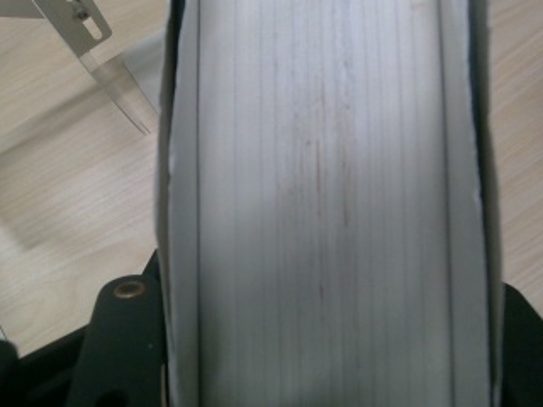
Give the depth of pixel column 100, row 267 relative to the camera. No need to be exact. Say it as you would aloud. Two hundred sixty-eight millimetres
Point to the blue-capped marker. Can't see any blue-capped marker
Quick one: depth of pixel column 496, row 136? No need to be exact. Say it as you would aloud. Three hundred nineteen millimetres
Where in the image can you see the page block? column 323, row 204
